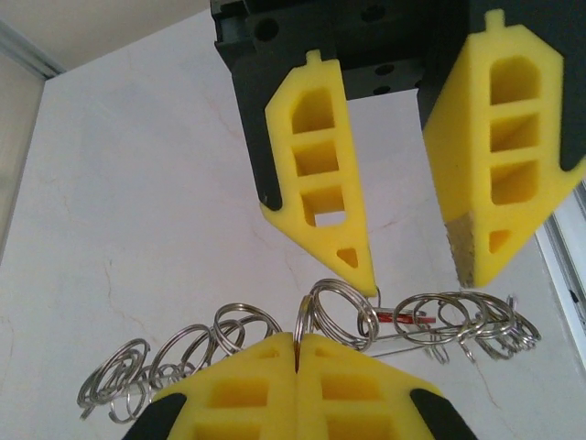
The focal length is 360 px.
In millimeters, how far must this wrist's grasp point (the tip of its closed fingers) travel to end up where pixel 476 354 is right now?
260

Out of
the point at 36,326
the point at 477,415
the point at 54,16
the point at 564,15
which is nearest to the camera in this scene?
the point at 564,15

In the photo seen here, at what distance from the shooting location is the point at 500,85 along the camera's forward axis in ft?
0.286

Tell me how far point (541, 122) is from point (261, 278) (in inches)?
12.89

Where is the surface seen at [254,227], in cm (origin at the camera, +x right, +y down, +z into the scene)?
(-4.5, 0.9, 41.0)

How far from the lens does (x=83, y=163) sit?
1.842ft

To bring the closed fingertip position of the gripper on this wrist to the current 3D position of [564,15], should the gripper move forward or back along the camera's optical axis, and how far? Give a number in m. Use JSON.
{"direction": "back", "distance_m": 0.017}

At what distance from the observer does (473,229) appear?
0.090 m

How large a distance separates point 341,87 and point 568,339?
302 millimetres

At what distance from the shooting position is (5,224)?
58.8 centimetres

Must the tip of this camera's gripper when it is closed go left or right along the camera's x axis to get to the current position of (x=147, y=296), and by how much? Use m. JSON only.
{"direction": "left", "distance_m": 0.176}

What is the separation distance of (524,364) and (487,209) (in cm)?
26.0

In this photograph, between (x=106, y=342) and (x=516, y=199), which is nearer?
(x=516, y=199)

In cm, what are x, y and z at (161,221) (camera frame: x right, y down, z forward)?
(-17.0, 0.2, 46.2)

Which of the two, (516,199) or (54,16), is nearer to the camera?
(516,199)

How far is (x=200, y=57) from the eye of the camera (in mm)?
548

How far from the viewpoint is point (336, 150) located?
0.089 meters

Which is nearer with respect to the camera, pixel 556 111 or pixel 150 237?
pixel 556 111

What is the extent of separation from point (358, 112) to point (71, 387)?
1.532 feet

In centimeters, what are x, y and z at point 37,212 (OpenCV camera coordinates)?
(-40.4, -1.1, 56.1)

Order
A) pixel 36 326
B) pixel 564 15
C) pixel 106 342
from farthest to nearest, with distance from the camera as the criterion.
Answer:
pixel 36 326, pixel 106 342, pixel 564 15

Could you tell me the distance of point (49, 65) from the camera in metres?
0.720

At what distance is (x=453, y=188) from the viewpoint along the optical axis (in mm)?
102

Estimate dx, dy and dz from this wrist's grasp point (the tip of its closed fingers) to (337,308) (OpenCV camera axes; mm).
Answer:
(40, 50, 252)

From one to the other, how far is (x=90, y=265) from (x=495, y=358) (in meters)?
0.479

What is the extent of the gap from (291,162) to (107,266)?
0.456 m

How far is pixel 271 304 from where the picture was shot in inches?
14.57
